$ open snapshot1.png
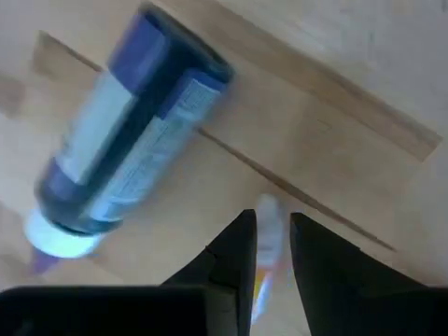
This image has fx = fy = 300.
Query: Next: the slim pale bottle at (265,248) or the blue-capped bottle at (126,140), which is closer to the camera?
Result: the blue-capped bottle
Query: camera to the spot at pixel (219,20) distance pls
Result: 11.7 cm
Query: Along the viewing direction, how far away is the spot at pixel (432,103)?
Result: 10.2 cm
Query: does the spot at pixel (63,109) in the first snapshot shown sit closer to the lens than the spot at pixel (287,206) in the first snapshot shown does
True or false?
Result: false
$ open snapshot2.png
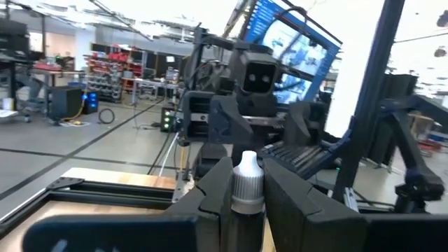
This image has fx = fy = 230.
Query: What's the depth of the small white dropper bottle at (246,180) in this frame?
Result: 9.2 cm
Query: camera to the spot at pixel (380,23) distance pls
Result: 50.9 cm
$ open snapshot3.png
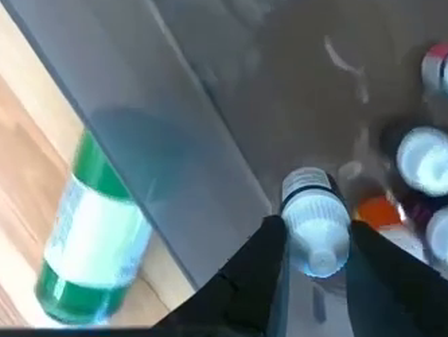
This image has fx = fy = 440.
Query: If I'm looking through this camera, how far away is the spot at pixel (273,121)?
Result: 17.3 cm
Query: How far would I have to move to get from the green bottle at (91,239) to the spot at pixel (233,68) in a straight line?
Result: 8.1 cm
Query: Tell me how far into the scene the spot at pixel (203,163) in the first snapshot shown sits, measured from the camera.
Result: 13.3 cm
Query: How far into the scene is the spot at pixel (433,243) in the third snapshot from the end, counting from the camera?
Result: 11.3 cm
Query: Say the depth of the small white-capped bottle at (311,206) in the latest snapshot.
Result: 10.3 cm
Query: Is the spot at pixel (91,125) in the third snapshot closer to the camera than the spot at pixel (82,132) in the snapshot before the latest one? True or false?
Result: true
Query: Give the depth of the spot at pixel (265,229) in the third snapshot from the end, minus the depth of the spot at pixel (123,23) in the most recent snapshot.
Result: -3.8 cm
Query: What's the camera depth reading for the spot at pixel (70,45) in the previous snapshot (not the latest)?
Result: 468.1 cm
